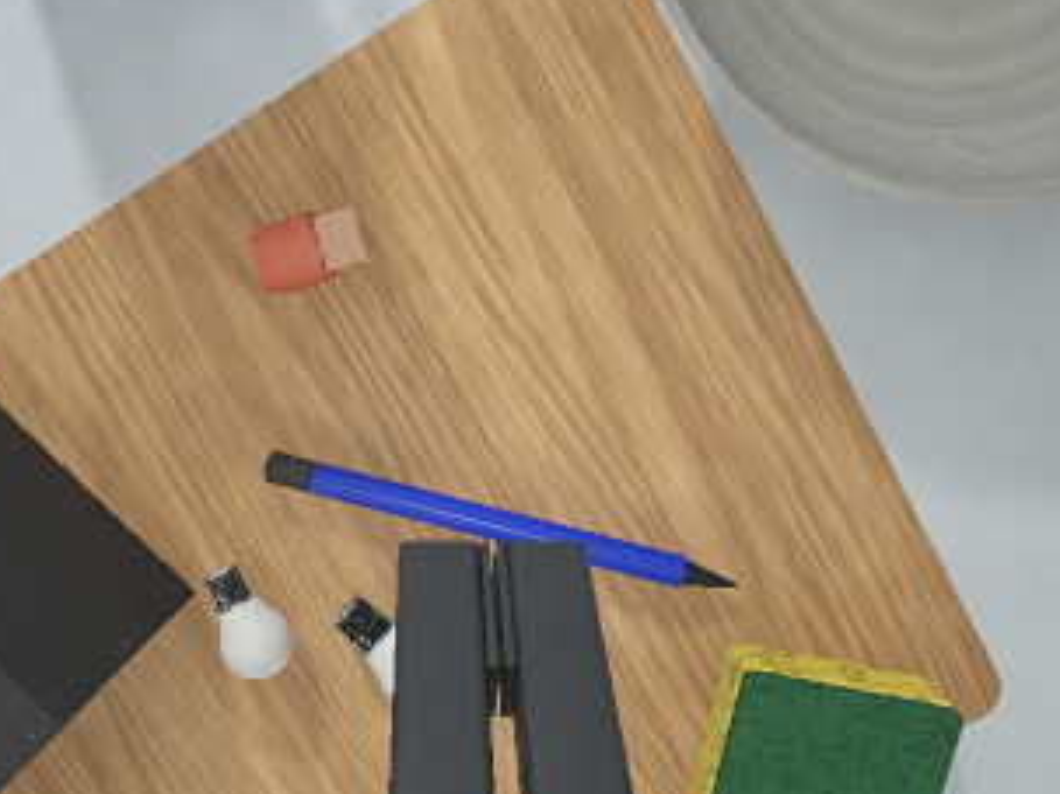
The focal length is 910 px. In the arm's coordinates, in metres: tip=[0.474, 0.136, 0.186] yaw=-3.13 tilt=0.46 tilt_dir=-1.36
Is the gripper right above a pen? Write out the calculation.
Pen: at (484, 519)
Spot straight below the gripper: (505, 425)
Gap right in the image ~ -0.005 m
Gap up in the image ~ -0.027 m
Image right, in the arm's axes = (cos(yaw), sin(yaw)) = (cos(-3.13), sin(-3.13)) = (-1.000, -0.012)
Image up, in the arm's axes = (-sin(yaw), cos(yaw)) = (0.012, -1.000)
Move = gap right * image right + gap up * image up = -0.005 * (-1.000, -0.012) + (-0.027) * (0.012, -1.000) = (0.005, 0.027) m
Target = tip + move = (0.474, 0.136) + (0.005, 0.027) = (0.479, 0.163) m
Length of the move = sqrt(0.005**2 + 0.027**2) = 0.027 m
Lined up (within 0.02 m)? 0.027 >= 0.02, so no
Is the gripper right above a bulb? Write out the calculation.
Bulb: at (250, 627)
Spot straight below the gripper: (505, 425)
Gap right in the image ~ -0.075 m
Gap up in the image ~ -0.060 m
Image right, in the arm's axes = (cos(yaw), sin(yaw)) = (cos(-3.13), sin(-3.13)) = (-1.000, -0.012)
Image up, in the arm's axes = (-sin(yaw), cos(yaw)) = (0.012, -1.000)
Move = gap right * image right + gap up * image up = -0.075 * (-1.000, -0.012) + (-0.060) * (0.012, -1.000) = (0.074, 0.061) m
Target = tip + move = (0.474, 0.136) + (0.074, 0.061) = (0.548, 0.197) m
Length of the move = sqrt(0.074**2 + 0.061**2) = 0.096 m
Lined up (within 0.02 m)? 0.096 >= 0.02, so no
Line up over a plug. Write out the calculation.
Plug: at (309, 250)
Spot straight below the gripper: (505, 425)
Gap right in the image ~ -0.054 m
Gap up in the image ~ 0.051 m
Image right, in the arm's axes = (cos(yaw), sin(yaw)) = (cos(-3.13), sin(-3.13)) = (-1.000, -0.012)
Image up, in the arm's axes = (-sin(yaw), cos(yaw)) = (0.012, -1.000)
Move = gap right * image right + gap up * image up = -0.054 * (-1.000, -0.012) + 0.051 * (0.012, -1.000) = (0.055, -0.050) m
Target = tip + move = (0.474, 0.136) + (0.055, -0.050) = (0.529, 0.086) m
Length of the move = sqrt(0.055**2 + (-0.050)**2) = 0.074 m
Lined up to begin with (within 0.02 m)? 0.074 >= 0.02, so no
